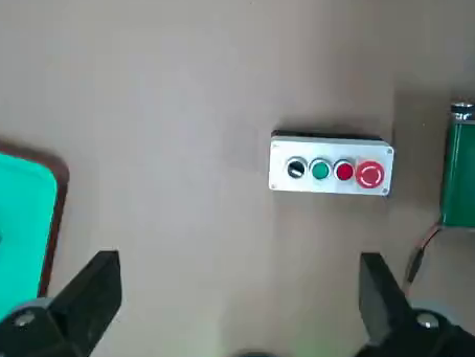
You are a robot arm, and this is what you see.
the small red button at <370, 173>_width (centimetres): 4
